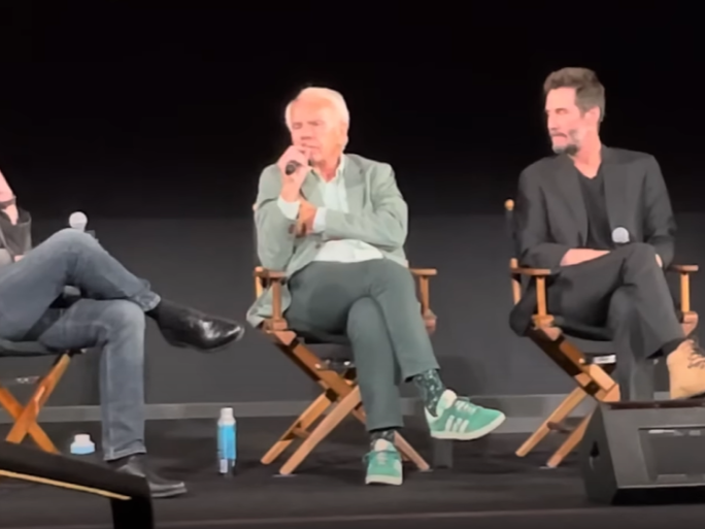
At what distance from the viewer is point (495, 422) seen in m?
5.86

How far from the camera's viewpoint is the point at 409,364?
19.8ft

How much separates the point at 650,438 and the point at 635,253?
3.93 feet

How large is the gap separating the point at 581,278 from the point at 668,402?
46.0 inches

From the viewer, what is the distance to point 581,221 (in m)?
6.89

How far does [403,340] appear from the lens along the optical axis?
610 cm

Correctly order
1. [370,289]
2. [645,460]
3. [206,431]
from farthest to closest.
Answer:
[206,431] → [370,289] → [645,460]

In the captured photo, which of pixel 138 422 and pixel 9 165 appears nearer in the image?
pixel 138 422

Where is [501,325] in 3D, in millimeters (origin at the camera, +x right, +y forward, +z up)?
(566, 8896, -231)

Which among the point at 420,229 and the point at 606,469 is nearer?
the point at 606,469

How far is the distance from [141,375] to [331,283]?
0.69 m

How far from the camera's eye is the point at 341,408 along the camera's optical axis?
20.9ft

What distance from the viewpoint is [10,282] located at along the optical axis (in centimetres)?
587

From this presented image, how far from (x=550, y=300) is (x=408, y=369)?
781 mm

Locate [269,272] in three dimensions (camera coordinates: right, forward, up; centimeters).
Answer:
(-23, 637, -2)

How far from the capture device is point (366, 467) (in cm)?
639

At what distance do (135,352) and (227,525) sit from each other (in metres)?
0.99

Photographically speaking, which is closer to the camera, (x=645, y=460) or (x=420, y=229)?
(x=645, y=460)

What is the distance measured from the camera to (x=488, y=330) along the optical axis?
888cm

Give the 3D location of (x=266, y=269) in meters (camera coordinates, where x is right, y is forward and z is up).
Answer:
(-0.24, 6.42, -0.01)

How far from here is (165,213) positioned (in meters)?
8.74

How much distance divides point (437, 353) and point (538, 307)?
2440mm

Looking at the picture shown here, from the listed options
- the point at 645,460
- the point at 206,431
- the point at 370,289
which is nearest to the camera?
the point at 645,460
